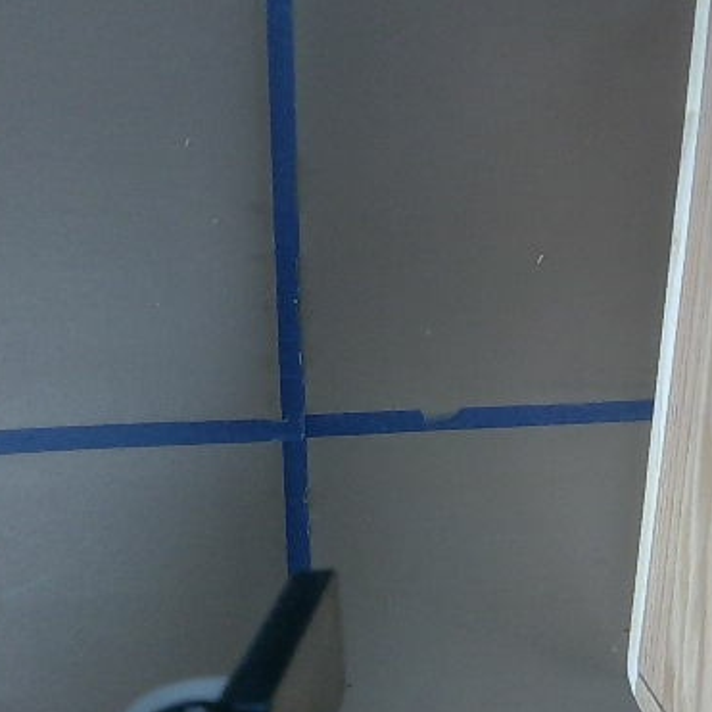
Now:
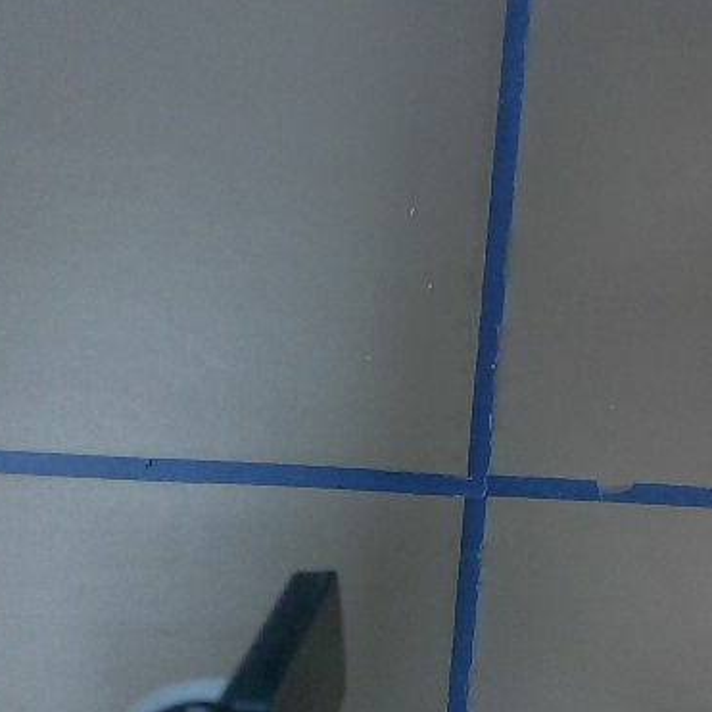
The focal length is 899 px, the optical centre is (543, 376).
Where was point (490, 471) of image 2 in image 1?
[306, 411]
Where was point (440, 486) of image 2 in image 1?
[255, 432]
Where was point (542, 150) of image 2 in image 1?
[319, 67]
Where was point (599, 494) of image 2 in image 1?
[425, 423]
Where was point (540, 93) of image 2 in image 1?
[309, 5]
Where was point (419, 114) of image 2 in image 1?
[179, 36]
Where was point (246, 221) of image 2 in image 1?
[1, 167]
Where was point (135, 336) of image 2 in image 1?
out of view
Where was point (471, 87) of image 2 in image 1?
[233, 3]
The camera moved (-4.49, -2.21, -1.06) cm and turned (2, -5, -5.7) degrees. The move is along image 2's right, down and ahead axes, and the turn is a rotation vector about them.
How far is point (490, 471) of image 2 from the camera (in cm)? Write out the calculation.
In image 1: (306, 411)
Lens distortion: small
Corrected for the turn = (306, 411) rotated by (-2, 5, 5.7) degrees = (384, 422)
Parallax in x = 384 - 490 = -106 px
Pixels from centre = 384 - 543 = -159 px
Depth = (focal length * move right - pixels from centre * move ahead) / parallax = (899 * (-4.49) - (-159) * (-1.06)) / (-106) = (-4036.51 - 168.54) / (-106) = -4205.05 / (-106) = 39.7 cm
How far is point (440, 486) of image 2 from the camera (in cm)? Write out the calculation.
In image 1: (255, 432)
Lens distortion: small
Corrected for the turn = (255, 432) rotated by (-2, 5, 5.7) degrees = (333, 437)
Parallax in x = 333 - 440 = -107 px
Pixels from centre = 333 - 543 = -210 px
Depth = (focal length * move right - pixels from centre * move ahead) / parallax = (899 * (-4.49) - (-210) * (-1.06)) / (-107) = (-4036.51 - 222.6) / (-107) = -4259.11 / (-107) = 39.8 cm
